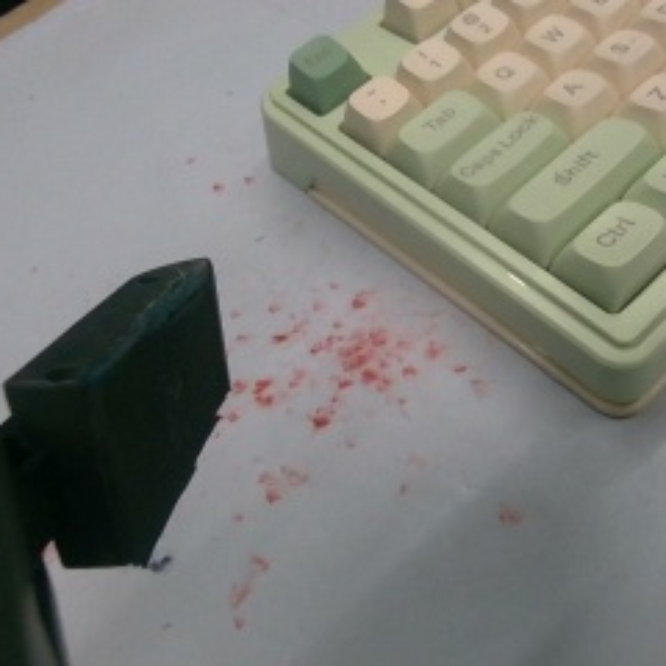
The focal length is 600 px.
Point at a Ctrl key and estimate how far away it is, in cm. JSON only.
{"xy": [622, 248], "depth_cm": 12.2}
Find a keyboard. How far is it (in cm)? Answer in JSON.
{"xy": [559, 145], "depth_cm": 14.4}
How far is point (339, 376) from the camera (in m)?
0.157
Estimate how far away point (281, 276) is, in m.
0.181
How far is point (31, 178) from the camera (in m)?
0.246
